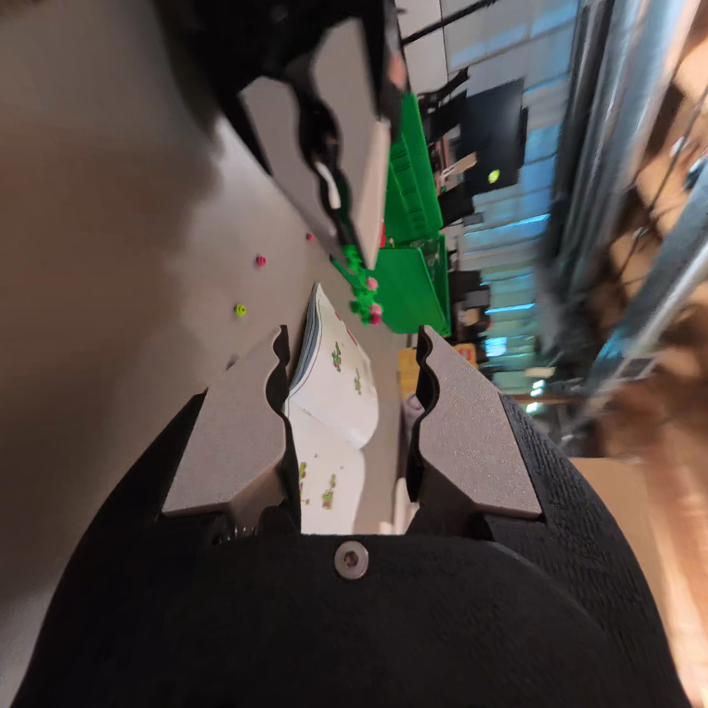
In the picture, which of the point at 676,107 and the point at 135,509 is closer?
the point at 135,509

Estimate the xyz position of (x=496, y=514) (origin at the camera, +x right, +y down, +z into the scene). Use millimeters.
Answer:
(29, 33, 61)

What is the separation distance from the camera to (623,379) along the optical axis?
4029 mm

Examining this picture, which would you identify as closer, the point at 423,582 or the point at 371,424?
the point at 423,582

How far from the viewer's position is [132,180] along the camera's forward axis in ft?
0.448

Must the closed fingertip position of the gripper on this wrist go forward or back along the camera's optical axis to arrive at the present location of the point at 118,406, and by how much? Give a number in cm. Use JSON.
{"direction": "back", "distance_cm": 2.9}

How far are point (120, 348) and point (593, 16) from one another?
23.185 feet

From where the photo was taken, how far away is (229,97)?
147 mm

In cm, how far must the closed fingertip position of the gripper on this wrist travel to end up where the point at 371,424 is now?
21.3

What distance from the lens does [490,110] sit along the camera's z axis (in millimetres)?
4778

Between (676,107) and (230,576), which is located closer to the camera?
(230,576)

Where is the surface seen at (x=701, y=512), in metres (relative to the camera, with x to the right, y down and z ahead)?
(4.502, 2.054, 3.852)

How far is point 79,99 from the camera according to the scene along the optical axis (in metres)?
0.120

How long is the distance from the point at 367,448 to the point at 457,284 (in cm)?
421.6

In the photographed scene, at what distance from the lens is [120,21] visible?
0.452 feet

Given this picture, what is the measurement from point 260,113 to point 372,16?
0.204ft

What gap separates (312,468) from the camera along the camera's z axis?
0.809ft

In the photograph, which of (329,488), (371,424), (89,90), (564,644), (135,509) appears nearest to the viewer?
(564,644)

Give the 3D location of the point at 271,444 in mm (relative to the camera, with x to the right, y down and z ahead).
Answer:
(-21, 23, 76)

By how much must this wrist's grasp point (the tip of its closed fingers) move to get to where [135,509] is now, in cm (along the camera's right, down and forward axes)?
(-4.5, 4.6, -9.2)

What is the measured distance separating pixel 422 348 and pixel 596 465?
528 millimetres

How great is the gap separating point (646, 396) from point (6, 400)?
21.571 ft

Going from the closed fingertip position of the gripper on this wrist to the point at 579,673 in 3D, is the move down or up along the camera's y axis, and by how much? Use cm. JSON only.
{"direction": "down", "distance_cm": 5.5}

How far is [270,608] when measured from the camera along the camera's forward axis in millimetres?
45

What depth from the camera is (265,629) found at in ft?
0.140

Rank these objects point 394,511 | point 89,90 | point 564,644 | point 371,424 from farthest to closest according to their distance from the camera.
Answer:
1. point 394,511
2. point 371,424
3. point 89,90
4. point 564,644

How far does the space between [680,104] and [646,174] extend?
75.2cm
